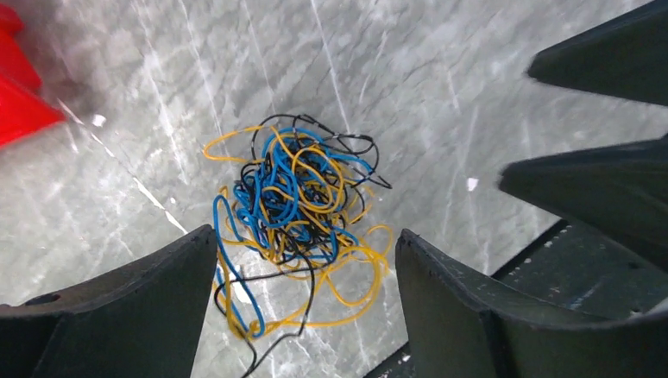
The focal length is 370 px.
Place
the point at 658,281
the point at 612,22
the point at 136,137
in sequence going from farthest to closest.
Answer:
the point at 658,281 > the point at 136,137 > the point at 612,22

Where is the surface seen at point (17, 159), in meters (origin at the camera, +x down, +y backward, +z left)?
(-0.017, -0.203, 0.180)

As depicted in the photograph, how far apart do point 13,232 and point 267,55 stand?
0.18m

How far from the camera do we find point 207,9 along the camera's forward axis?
8.22 inches

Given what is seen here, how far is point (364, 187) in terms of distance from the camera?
25.3 cm

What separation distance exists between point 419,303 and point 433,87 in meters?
0.17

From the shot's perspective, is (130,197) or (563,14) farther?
(563,14)

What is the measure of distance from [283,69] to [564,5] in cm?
19.6

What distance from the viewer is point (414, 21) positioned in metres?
0.24

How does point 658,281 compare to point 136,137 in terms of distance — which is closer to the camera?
point 136,137

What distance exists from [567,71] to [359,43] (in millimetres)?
117

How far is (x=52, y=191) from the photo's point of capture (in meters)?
0.21

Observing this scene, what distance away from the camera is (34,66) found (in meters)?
0.20

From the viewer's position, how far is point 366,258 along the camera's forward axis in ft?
0.87

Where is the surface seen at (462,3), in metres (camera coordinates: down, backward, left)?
(-0.118, -0.240, -0.082)

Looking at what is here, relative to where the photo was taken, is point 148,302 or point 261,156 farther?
point 261,156

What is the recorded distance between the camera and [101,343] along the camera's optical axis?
69 millimetres

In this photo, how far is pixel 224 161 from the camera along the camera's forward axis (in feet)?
0.75

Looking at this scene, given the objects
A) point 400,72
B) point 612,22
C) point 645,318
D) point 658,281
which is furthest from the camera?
point 658,281

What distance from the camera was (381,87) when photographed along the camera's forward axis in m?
0.24

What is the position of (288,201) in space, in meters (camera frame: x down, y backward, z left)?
(0.008, -0.229, 0.028)

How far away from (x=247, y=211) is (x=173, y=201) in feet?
0.15

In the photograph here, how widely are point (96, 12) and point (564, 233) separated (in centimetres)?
35.2
